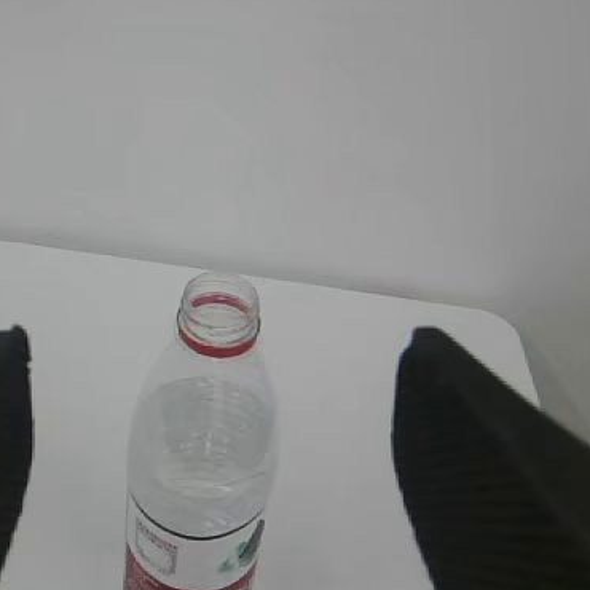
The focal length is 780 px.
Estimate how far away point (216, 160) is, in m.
0.600
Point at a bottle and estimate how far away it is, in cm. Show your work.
Position in the image: (204, 421)
Edges: (130, 437), (275, 443)
Size in the image = √((275 - 130)² + (443 - 437)²) = 145 px
Physical size ≈ 5.9 cm
Distance from the camera = focal length · physical size / size in the image = 780 · 5.9 / 145 = 31.7 cm
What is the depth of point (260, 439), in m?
0.312
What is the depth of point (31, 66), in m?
0.574
